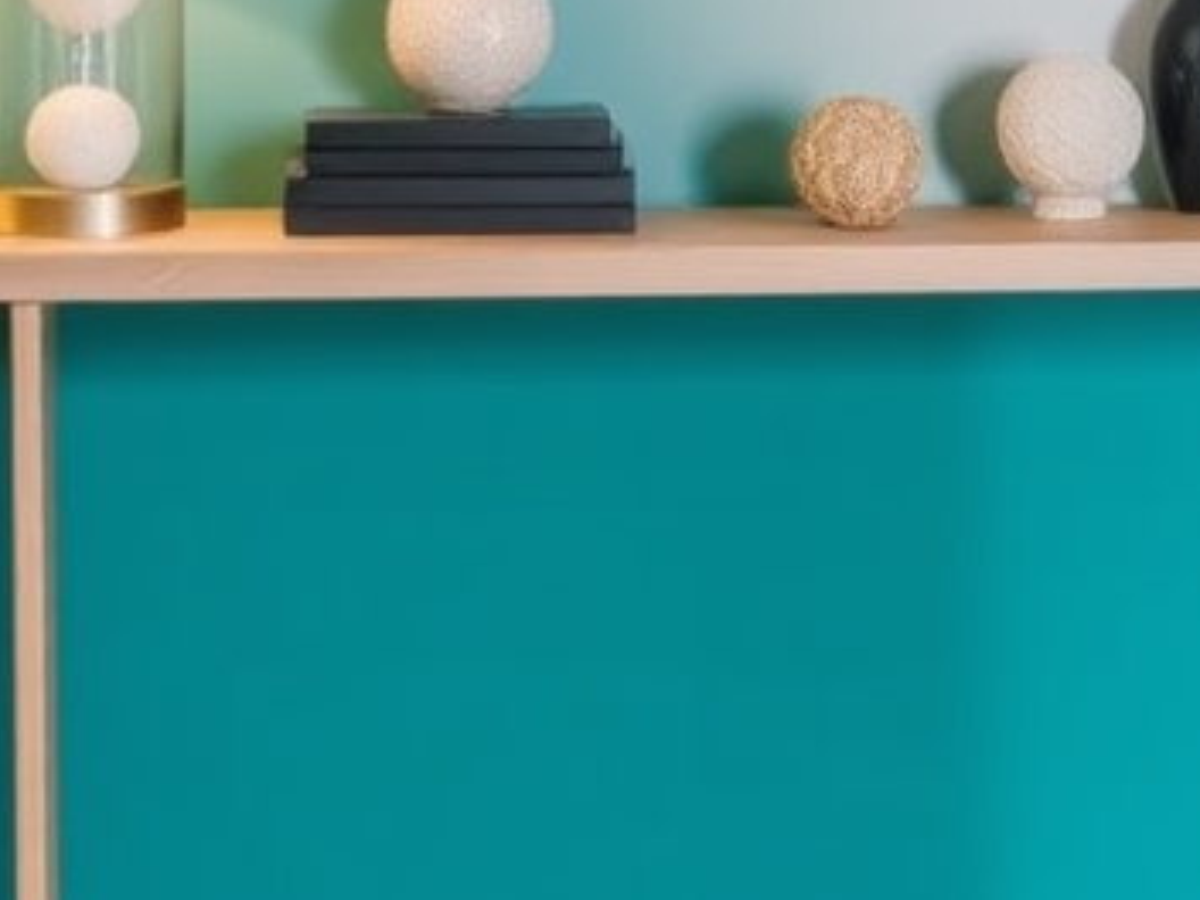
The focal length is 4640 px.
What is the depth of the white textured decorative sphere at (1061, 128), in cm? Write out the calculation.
Endpoints: (1073, 55), (1073, 222)
True size ≈ 12.2 cm
Size in the image = 222 - 55 = 167 px
Distance from the camera = focal length × true size / size in the image = 4640 × 12.2 / 167 = 339.0 cm
